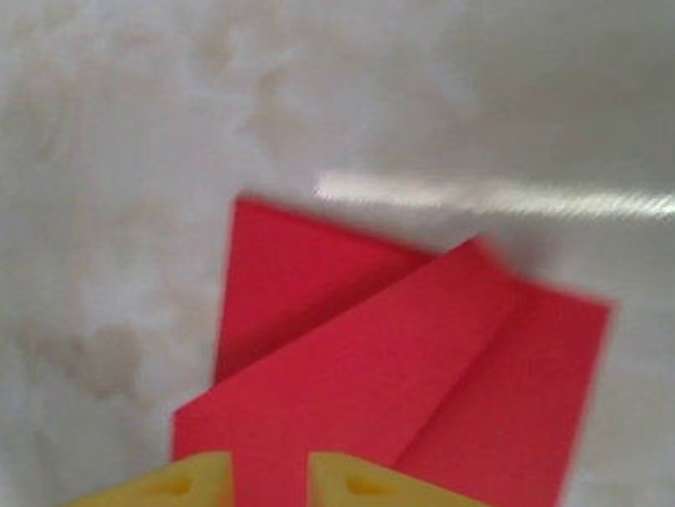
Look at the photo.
Query: How far back from the lens is the spot at pixel (x=559, y=144)?
1: 131 millimetres
2: 478 millimetres
3: 250 millimetres
4: 914 millimetres
Result: 1
Query: Kindly provide the distance between the spot at pixel (x=642, y=320) and the spot at pixel (x=443, y=120).
1: 235 millimetres
2: 54 millimetres
3: 489 millimetres
4: 113 millimetres
Result: 2
Query: depth of the spot at pixel (x=670, y=192)
1: 205 millimetres
2: 122 millimetres
3: 73 millimetres
Result: 2
Query: Find the distance between the spot at pixel (x=17, y=432) and the spot at pixel (x=559, y=144).
1: 111 millimetres
2: 225 millimetres
Result: 2
